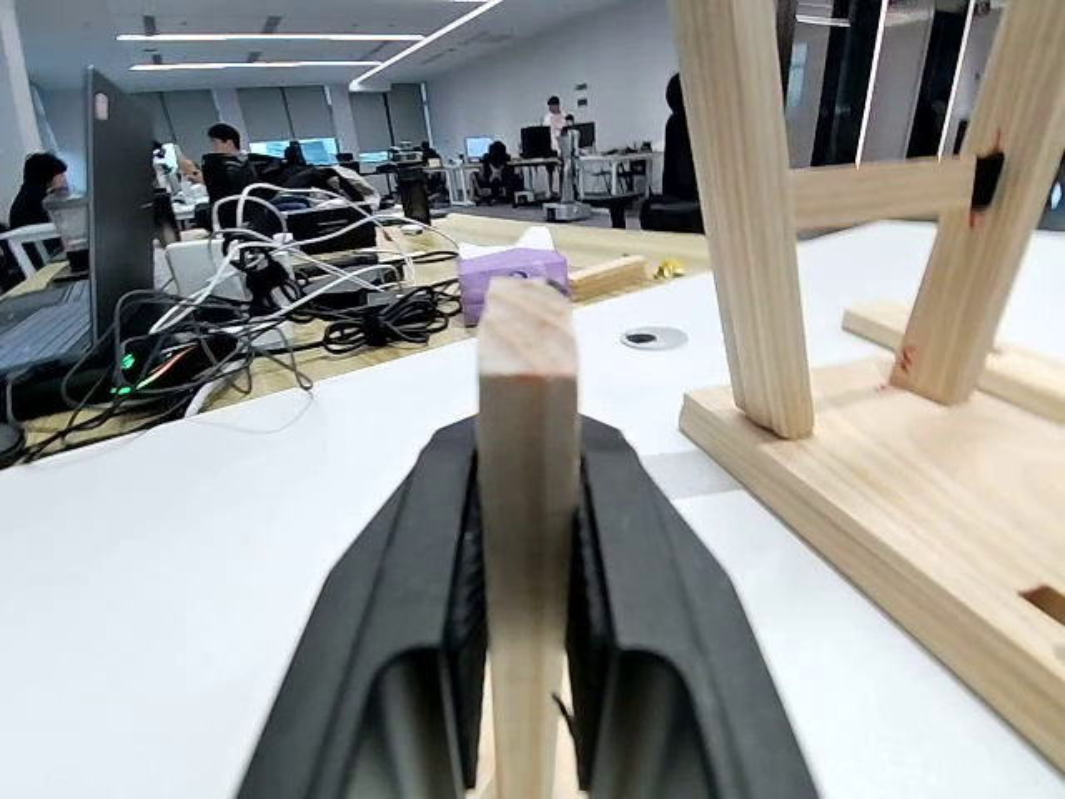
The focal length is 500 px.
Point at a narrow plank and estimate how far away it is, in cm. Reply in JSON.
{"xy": [526, 350], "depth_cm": 6.3}
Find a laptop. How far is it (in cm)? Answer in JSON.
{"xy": [50, 328], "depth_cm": 61.8}
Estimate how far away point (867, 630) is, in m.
0.187
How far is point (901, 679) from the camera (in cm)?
16.9
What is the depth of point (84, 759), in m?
0.168
